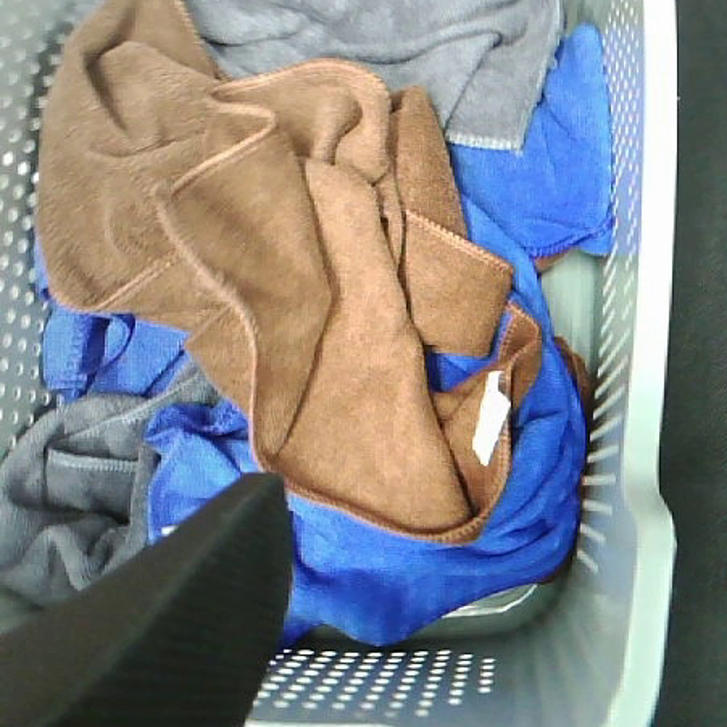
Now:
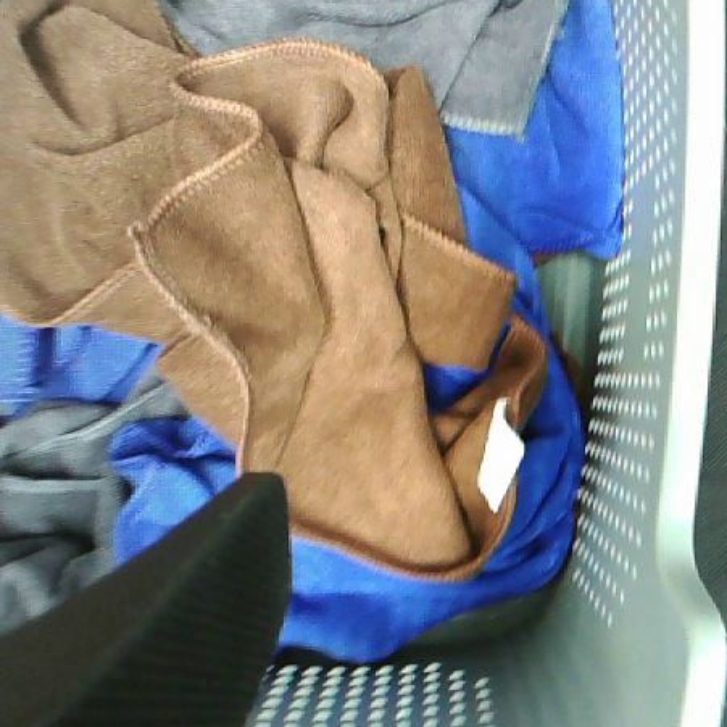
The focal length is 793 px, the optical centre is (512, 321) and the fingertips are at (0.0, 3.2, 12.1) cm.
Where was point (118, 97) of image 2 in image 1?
[163, 114]
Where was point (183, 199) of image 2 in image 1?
[204, 177]
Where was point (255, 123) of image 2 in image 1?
[271, 119]
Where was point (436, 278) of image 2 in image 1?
[435, 265]
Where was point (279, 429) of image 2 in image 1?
[290, 395]
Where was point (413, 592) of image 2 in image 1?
[425, 570]
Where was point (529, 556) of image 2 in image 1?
[535, 539]
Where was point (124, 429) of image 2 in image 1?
[160, 411]
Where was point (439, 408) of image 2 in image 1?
[442, 389]
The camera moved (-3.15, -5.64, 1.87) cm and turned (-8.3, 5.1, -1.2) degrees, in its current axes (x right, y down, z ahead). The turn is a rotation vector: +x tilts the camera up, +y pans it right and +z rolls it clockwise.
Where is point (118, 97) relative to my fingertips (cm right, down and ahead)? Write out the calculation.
In image 1: (163, 114)
Lens distortion: small
Corrected for the turn = (163, 114) rotated by (8.3, -5.1, 1.2) degrees = (60, -37)
Shift in y = -37 - 97 = -134 px
Pixels from centre = -37 - 321 = -358 px
Depth = (focal length * move down - pixels from centre * move ahead) / shift = (793 * (-5.64) - (-358) * 1.87) / (-134) = (-4472.52 - (-669.46)) / (-134) = -3803.06 / (-134) = 28.4 cm
Right of the camera ~ -13.9 cm
Down from the camera ~ -7.9 cm
Offset = (right, down, depth) - fingertips = (-13.9, -7.9, 28.4) - (0.0, 3.2, 12.1) = (-13.9, -11.1, 16.3) cm
Would the fingertips close on that exact spot? no
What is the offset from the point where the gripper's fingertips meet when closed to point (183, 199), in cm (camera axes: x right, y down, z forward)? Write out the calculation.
In image 1: (204, 177)
Lens distortion: small
Corrected for the turn = (204, 177) rotated by (8.3, -5.1, 1.2) degrees = (110, 38)
Shift in y = 38 - 199 = -161 px
Pixels from centre = 38 - 321 = -283 px
Depth = (focal length * move down - pixels from centre * move ahead) / shift = (793 * (-5.64) - (-283) * 1.87) / (-161) = (-4472.52 - (-529.21)) / (-161) = -3943.31 / (-161) = 24.5 cm
Right of the camera = (x - centre x) * depth / focal length = (183 - 512) * 24.5 / 793 = -10.2 cm
Down from the camera = (y - centre y) * depth / focal length = (199 - 321) * 24.5 / 793 = -3.8 cm
Offset = (right, down, depth) - fingertips = (-10.2, -3.8, 24.5) - (0.0, 3.2, 12.1) = (-10.2, -7.0, 12.4) cm
Would the fingertips close on that exact spot? no
